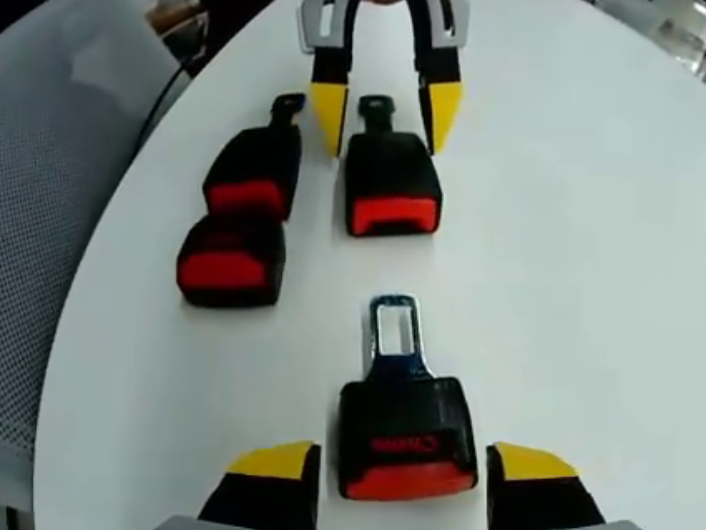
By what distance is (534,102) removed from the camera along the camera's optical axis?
0.30 metres

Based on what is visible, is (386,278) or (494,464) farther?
(386,278)

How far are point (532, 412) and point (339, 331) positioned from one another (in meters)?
0.10

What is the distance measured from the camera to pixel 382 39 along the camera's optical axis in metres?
0.40

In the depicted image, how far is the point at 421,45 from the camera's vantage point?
18.7 centimetres

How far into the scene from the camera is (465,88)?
311 millimetres

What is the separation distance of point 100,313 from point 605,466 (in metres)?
0.30

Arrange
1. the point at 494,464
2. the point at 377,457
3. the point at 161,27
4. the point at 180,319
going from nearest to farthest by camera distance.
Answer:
the point at 494,464, the point at 377,457, the point at 180,319, the point at 161,27

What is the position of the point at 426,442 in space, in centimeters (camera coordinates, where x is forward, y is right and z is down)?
(11.2, 2.5, 6.3)

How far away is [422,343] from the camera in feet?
0.54

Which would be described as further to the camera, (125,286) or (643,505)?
(125,286)

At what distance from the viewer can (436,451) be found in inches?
4.33

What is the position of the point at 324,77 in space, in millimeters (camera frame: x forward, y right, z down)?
(189, -19, -112)

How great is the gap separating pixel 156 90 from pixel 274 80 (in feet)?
0.45

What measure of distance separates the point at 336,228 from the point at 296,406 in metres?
0.10

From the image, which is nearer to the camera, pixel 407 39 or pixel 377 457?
pixel 377 457

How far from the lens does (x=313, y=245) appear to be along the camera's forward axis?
20.0 centimetres

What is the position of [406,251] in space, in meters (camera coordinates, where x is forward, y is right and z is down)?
(0.196, 0.030, -0.007)

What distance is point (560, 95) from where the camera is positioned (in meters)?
0.32

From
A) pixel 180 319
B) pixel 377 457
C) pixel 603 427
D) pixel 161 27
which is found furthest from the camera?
pixel 161 27

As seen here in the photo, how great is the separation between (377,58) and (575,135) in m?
0.23

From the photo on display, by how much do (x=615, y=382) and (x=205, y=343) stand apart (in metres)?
0.22

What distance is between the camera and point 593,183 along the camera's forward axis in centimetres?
23.2
